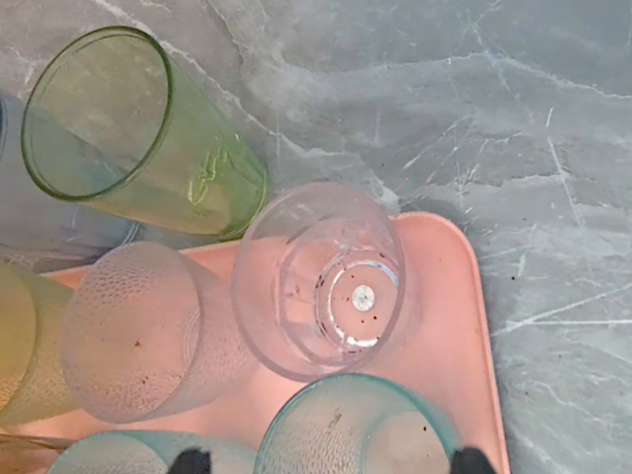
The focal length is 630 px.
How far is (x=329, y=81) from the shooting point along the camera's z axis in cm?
41.8

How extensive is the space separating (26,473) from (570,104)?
13.24 inches

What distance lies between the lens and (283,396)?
0.38 meters

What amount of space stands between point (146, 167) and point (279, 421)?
4.53 inches

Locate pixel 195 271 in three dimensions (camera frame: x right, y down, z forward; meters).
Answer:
(-0.057, 0.013, 0.309)

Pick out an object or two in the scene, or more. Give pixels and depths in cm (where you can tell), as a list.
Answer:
- tray (465,277): 35.6 cm
- green tumbler (102,121)

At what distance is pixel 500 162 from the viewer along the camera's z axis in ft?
1.21

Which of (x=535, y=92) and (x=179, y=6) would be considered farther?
(x=179, y=6)

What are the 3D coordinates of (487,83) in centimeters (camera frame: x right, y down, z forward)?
(10.7, -9.0, 38.0)

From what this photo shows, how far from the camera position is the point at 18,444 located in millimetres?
336

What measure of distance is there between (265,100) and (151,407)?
0.21 m

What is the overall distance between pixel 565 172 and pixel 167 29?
30.6 centimetres

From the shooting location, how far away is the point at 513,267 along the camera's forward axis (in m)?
0.36

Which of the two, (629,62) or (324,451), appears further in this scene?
(629,62)

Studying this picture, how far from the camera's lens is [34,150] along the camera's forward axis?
0.31 m

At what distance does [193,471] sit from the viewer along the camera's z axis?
0.313 ft

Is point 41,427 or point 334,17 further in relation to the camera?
point 334,17

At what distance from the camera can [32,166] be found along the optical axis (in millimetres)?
302
